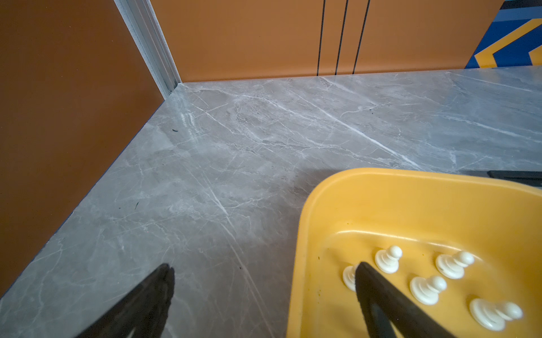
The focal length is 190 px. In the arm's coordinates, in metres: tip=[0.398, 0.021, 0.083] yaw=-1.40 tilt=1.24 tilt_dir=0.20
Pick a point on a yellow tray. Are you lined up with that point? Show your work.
Yellow tray: pixel (369, 209)
Spot straight below the gripper: (271, 305)
Error right in the picture ~ 0.084 m
Error up in the picture ~ 0.052 m
Picture right, in the arm's axes = (cos(yaw), sin(yaw)) = (cos(-1.40), sin(-1.40)) = (0.170, -0.985)
Picture up, in the arm's axes = (-sin(yaw), cos(yaw)) = (0.985, 0.170)
Move = error right * picture right + error up * picture up = 0.084 * (0.170, -0.985) + 0.052 * (0.985, 0.170) = (0.066, -0.074) m
Goal = tip + move = (0.398, 0.021) + (0.066, -0.074) = (0.464, -0.053) m
Distance to move = sqrt(0.066**2 + (-0.074)**2) = 0.099 m
Lined up (within 0.02 m)? 0.099 >= 0.02, so no
